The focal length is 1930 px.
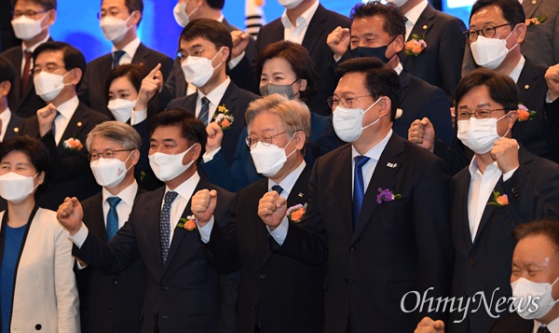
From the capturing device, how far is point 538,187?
938cm

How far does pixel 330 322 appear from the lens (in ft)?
32.9

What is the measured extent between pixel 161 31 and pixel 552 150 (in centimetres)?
908

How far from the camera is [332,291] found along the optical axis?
10.1 meters

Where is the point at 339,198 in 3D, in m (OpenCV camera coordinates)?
(0.32, 0.17, 10.16)

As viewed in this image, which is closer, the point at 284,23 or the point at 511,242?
the point at 511,242

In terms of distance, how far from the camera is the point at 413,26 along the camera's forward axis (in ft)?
44.0

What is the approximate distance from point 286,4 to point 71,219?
371 centimetres

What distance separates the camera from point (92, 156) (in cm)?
1283

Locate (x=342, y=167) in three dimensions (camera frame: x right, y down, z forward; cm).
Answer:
(34, 0, 1030)

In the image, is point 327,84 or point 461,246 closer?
point 461,246

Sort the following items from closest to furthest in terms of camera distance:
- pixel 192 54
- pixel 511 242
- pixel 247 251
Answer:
pixel 511 242, pixel 247 251, pixel 192 54

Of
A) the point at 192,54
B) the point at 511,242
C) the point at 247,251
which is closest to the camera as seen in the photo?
the point at 511,242

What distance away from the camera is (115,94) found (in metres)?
14.6

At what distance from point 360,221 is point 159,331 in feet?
6.46

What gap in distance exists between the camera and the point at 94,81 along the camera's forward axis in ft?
52.3

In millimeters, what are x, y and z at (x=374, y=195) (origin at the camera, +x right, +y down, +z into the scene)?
(484, 148, 9852)

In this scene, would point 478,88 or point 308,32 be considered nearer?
point 478,88

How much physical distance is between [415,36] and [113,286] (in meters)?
2.71

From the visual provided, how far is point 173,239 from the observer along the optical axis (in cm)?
1141

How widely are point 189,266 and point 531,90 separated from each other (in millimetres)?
2247

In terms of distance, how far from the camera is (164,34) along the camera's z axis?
19.0 m

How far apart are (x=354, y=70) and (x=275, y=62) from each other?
2.35m
